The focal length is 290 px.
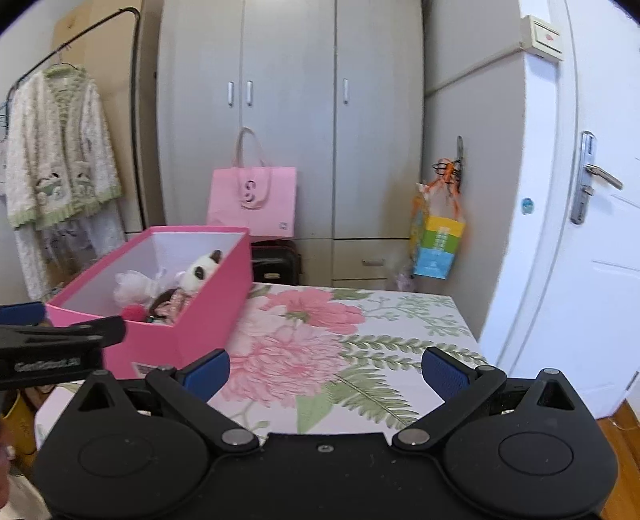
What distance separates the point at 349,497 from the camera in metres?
0.040

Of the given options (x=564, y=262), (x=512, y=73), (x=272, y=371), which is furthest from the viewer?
(x=564, y=262)

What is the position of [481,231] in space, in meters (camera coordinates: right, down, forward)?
(0.395, -0.130, 0.669)

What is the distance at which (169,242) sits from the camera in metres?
0.494

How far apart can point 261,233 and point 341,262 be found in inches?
15.62

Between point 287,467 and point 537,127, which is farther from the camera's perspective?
point 537,127

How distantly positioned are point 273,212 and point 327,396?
2.597 ft

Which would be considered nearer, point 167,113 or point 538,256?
point 538,256

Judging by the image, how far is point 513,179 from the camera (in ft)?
1.677

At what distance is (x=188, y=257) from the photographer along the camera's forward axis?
19.97 inches

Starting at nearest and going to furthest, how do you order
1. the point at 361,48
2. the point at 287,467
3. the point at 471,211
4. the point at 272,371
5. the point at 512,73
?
the point at 287,467, the point at 272,371, the point at 512,73, the point at 471,211, the point at 361,48

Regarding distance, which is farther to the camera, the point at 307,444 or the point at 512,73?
the point at 512,73

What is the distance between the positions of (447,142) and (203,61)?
94.4cm

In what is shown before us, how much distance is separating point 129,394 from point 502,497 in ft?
0.318

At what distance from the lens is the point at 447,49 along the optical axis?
2.396ft

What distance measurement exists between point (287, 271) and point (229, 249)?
51.8 cm

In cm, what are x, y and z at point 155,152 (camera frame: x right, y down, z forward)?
(-74.9, -58.3, 108.1)

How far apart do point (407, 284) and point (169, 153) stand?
1097 mm

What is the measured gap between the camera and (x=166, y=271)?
521 mm

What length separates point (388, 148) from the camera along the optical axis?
1.048 meters

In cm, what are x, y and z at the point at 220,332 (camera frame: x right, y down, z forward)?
(-13.1, 6.1, 35.6)

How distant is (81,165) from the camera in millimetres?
838

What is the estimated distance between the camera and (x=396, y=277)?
123.7 centimetres
